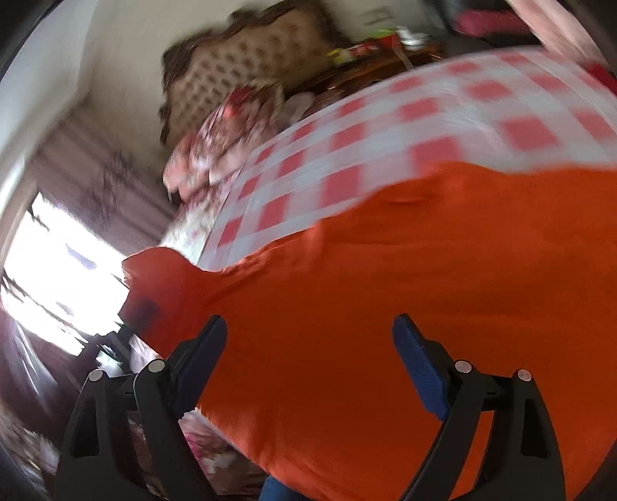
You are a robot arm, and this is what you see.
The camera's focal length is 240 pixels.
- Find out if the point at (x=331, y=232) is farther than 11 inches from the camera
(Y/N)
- N
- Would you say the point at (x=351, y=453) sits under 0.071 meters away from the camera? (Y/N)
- N
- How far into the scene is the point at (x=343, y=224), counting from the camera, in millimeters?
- The depth is 205 millimeters.
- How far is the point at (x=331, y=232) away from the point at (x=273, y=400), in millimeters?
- approx 149 millimeters
